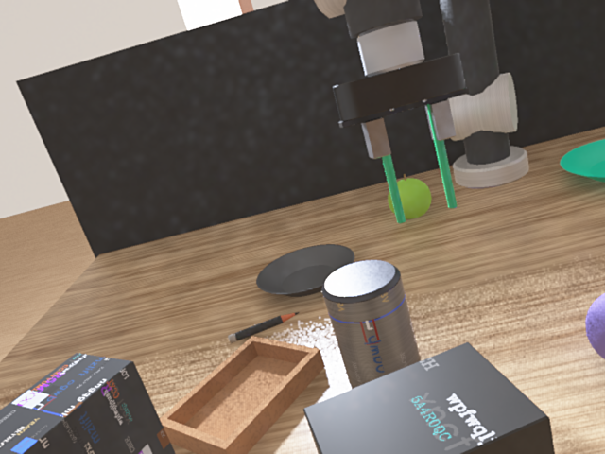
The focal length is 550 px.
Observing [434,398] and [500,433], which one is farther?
[434,398]

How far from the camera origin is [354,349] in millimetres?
495

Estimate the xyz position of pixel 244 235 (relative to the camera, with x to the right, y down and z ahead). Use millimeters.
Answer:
(-110, 15, 1037)

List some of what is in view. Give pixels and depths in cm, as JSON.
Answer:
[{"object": "pen", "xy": [259, 327], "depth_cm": 67.8}]

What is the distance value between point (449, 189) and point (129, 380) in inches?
14.48

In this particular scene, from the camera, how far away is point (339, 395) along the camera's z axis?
0.271 m

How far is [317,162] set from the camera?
1.087 metres

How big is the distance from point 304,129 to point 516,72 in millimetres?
409

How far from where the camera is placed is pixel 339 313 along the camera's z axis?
0.485 meters

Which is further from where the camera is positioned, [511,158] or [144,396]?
[511,158]

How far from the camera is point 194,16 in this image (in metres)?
1.455

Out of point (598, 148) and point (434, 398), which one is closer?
point (434, 398)

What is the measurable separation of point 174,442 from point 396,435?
35.4cm

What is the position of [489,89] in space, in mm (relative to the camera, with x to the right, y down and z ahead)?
(300, -221, 875)

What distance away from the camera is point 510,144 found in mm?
1062

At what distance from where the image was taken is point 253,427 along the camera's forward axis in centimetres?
49.7

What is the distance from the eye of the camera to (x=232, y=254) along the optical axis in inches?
37.74

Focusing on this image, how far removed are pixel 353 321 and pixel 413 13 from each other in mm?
291
